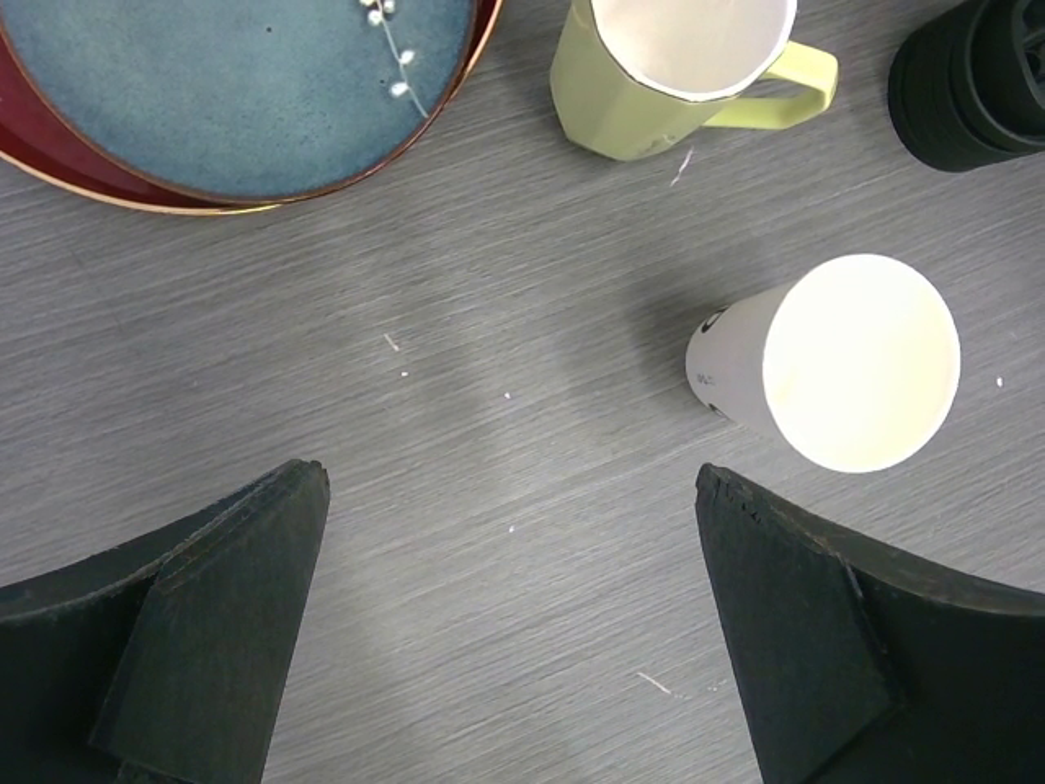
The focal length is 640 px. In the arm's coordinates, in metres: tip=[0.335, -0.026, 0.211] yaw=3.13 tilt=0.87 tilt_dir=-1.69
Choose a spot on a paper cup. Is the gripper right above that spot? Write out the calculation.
Paper cup: pixel (840, 363)
Going straight down, the gripper lands at: (465, 423)
Gap right in the picture ≈ 0.149 m
Gap up in the picture ≈ 0.029 m
Picture right, in the arm's axes = (cos(yaw), sin(yaw)) = (cos(3.13), sin(3.13)) = (-1.000, 0.012)
Picture up, in the arm's axes = (-sin(yaw), cos(yaw)) = (-0.012, -1.000)
Move = gap right * picture right + gap up * picture up = 0.149 * (-1.000, 0.012) + 0.029 * (-0.012, -1.000) = (-0.149, -0.027) m
New position = tip + move = (0.335, -0.026) + (-0.149, -0.027) = (0.186, -0.053) m
Length of the move = sqrt((-0.149)^2 + (-0.027)^2) = 0.151 m
Lined up (within 0.02 m)? 0.151 >= 0.02, so no
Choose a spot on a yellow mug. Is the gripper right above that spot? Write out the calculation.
Yellow mug: pixel (680, 74)
Going straight down, the gripper lands at: (465, 423)
Gap right in the picture ≈ 0.084 m
Gap up in the picture ≈ 0.149 m
Picture right, in the arm's axes = (cos(yaw), sin(yaw)) = (cos(3.13), sin(3.13)) = (-1.000, 0.012)
Picture up, in the arm's axes = (-sin(yaw), cos(yaw)) = (-0.012, -1.000)
Move = gap right * picture right + gap up * picture up = 0.084 * (-1.000, 0.012) + 0.149 * (-0.012, -1.000) = (-0.086, -0.148) m
New position = tip + move = (0.335, -0.026) + (-0.086, -0.148) = (0.249, -0.174) m
Length of the move = sqrt((-0.086)^2 + (-0.148)^2) = 0.171 m
Lined up (within 0.02 m)? 0.171 >= 0.02, so no
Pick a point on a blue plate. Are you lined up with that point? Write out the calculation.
Blue plate: pixel (237, 102)
Going straight down, the gripper lands at: (465, 423)
Gap right in the picture ≈ -0.109 m
Gap up in the picture ≈ 0.155 m
Picture right, in the arm's axes = (cos(yaw), sin(yaw)) = (cos(3.13), sin(3.13)) = (-1.000, 0.012)
Picture up, in the arm's axes = (-sin(yaw), cos(yaw)) = (-0.012, -1.000)
Move = gap right * picture right + gap up * picture up = -0.109 * (-1.000, 0.012) + 0.155 * (-0.012, -1.000) = (0.107, -0.156) m
New position = tip + move = (0.335, -0.026) + (0.107, -0.156) = (0.442, -0.182) m
Length of the move = sqrt(0.107^2 + (-0.156)^2) = 0.189 m
Lined up (within 0.02 m)? 0.189 >= 0.02, so no
